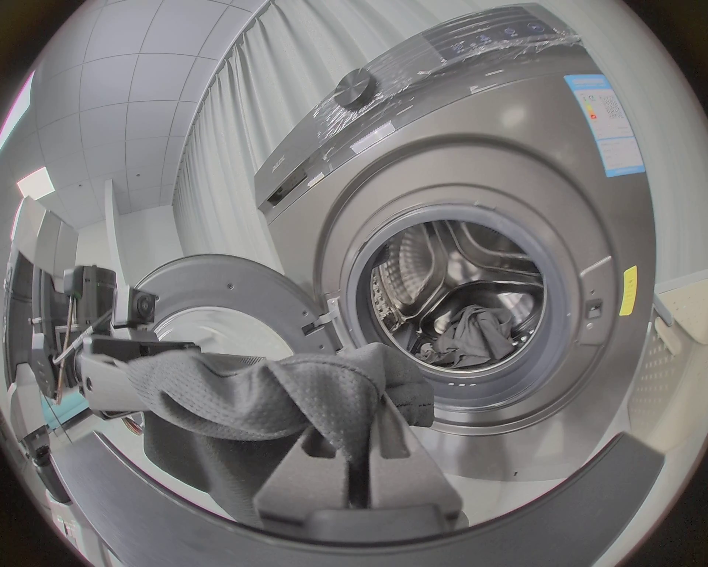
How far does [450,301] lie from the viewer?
516 mm

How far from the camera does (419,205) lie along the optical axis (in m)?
0.216

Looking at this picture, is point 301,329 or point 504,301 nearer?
point 301,329

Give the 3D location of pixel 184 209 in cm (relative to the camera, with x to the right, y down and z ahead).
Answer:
(-283.2, -122.4, 240.2)

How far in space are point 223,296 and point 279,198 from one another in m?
0.212

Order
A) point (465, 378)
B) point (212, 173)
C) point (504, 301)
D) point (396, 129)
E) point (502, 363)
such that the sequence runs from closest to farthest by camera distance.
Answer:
point (396, 129), point (502, 363), point (465, 378), point (504, 301), point (212, 173)

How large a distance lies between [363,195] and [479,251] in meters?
0.354

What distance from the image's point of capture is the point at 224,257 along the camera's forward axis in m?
0.278

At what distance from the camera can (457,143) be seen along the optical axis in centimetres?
16.4

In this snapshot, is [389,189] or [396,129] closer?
[396,129]

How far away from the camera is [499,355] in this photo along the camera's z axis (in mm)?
350

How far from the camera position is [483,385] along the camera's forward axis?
0.276 m

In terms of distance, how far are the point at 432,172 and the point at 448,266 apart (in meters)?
0.344

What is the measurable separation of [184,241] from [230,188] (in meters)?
2.541

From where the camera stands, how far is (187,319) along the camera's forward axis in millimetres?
246

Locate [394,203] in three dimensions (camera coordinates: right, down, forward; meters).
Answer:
(0.051, -0.103, 0.236)

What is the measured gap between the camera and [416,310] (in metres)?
0.606

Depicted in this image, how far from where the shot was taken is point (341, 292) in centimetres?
34.2

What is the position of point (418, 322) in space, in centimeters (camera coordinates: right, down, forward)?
(20.9, 12.9, 60.7)

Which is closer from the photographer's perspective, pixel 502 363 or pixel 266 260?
pixel 502 363

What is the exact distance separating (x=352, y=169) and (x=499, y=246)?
407 millimetres

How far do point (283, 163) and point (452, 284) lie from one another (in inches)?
19.52

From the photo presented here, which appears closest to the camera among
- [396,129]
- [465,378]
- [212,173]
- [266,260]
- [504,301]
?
[396,129]
